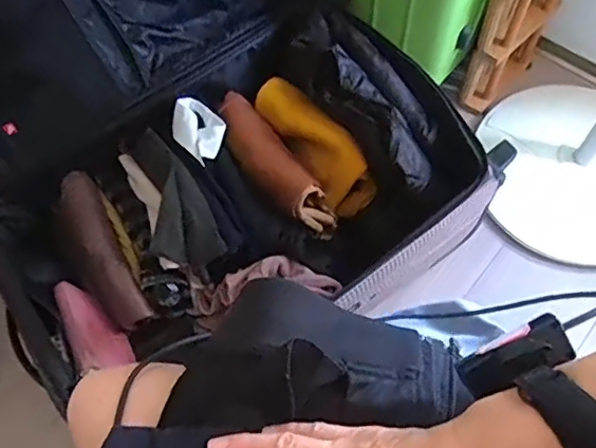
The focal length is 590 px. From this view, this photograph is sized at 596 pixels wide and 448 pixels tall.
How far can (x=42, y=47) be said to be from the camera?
34.65 inches

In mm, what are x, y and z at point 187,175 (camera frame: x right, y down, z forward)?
(-168, -73, 906)

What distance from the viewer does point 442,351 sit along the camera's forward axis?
45.9 cm

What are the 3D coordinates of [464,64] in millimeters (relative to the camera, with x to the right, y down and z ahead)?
(299, -286, 1069)

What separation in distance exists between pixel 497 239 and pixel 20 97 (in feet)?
2.71

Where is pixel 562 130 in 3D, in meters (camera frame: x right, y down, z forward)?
(0.492, -0.174, 1.106)

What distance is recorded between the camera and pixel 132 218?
3.181ft

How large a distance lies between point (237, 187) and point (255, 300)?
51.3 cm

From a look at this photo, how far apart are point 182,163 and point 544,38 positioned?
2.558ft

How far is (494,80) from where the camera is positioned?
1.09 metres

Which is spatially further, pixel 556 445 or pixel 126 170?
pixel 126 170

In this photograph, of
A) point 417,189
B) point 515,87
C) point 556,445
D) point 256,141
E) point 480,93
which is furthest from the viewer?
point 515,87

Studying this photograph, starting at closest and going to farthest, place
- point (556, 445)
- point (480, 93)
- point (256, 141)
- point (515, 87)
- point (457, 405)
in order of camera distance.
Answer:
point (556, 445) → point (457, 405) → point (256, 141) → point (480, 93) → point (515, 87)

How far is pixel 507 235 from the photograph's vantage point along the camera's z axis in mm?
1068

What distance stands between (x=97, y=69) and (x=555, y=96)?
0.85m

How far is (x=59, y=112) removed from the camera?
3.070 feet

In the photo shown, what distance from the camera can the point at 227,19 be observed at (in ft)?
3.27

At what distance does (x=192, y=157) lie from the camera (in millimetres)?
912

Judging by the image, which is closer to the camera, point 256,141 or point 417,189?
point 417,189

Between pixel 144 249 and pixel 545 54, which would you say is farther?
pixel 545 54

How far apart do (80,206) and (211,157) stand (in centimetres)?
23.3

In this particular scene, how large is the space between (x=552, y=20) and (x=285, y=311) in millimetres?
985

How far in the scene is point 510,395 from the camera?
0.33 m
